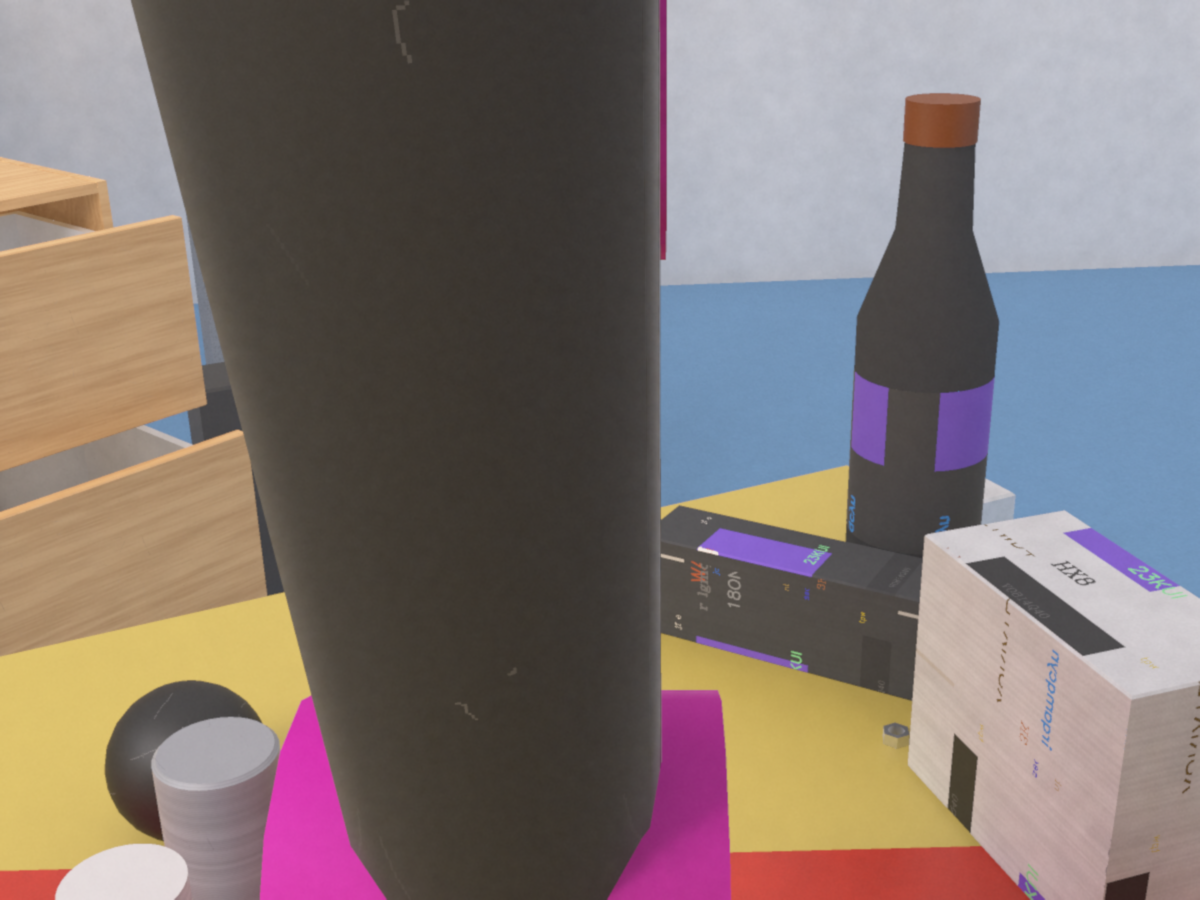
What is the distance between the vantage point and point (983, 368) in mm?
593

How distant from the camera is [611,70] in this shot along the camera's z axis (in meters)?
0.13

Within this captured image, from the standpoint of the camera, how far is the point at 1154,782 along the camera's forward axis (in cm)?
41.8

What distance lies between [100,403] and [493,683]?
0.98 meters

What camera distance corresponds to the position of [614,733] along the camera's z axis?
0.19m

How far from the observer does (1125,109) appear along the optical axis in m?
3.84

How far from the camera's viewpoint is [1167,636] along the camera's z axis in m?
0.43

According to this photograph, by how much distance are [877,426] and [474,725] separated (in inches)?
17.80

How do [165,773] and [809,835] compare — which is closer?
[165,773]

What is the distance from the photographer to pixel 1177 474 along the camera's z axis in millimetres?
2664

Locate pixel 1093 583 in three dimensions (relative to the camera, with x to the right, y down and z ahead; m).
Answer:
(0.162, 0.044, 0.466)

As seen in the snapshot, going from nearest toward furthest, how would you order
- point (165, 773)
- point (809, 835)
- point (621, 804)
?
point (621, 804) < point (165, 773) < point (809, 835)

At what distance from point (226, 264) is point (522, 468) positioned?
1.45 inches

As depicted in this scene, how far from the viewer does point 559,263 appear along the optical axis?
13.7 centimetres

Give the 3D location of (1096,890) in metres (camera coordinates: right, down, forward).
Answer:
(0.152, 0.134, 0.432)

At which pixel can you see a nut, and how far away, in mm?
(895, 735), 552 mm

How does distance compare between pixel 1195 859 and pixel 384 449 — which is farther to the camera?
pixel 1195 859

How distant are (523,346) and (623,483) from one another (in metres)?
0.03
